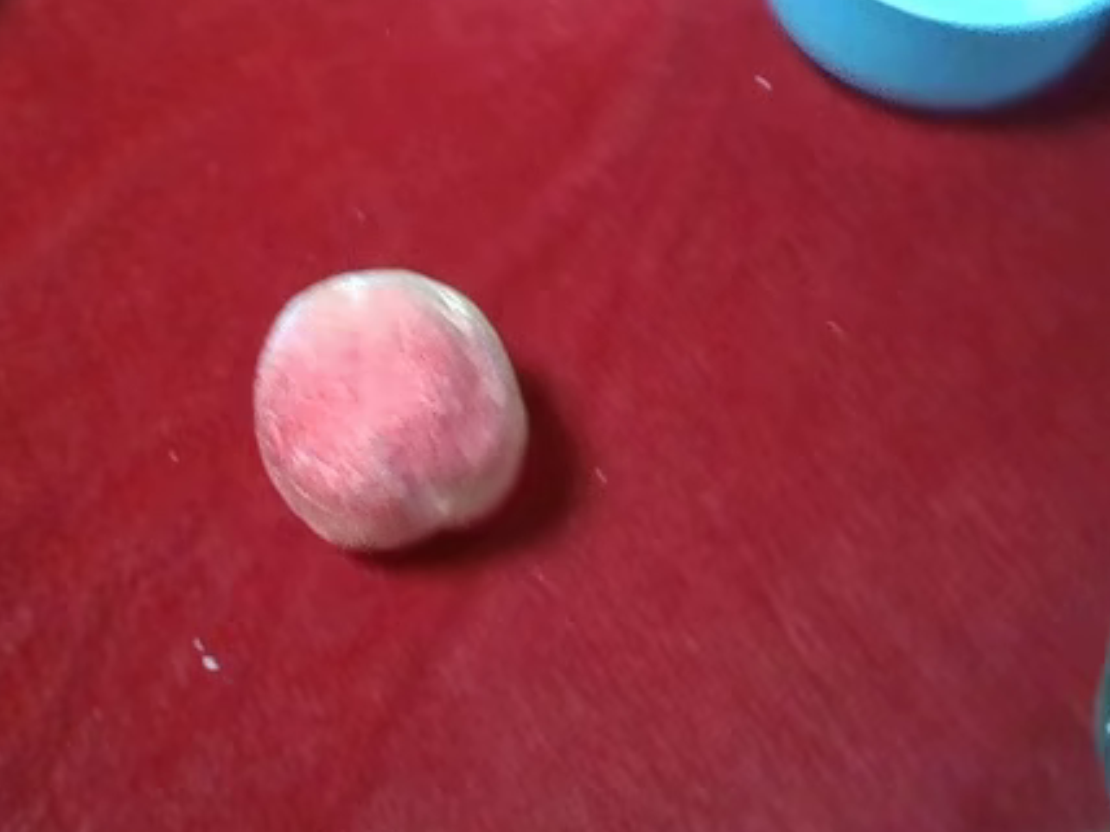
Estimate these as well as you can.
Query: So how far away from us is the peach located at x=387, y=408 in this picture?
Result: 370 mm
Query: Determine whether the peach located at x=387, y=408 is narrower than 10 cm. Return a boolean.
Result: True
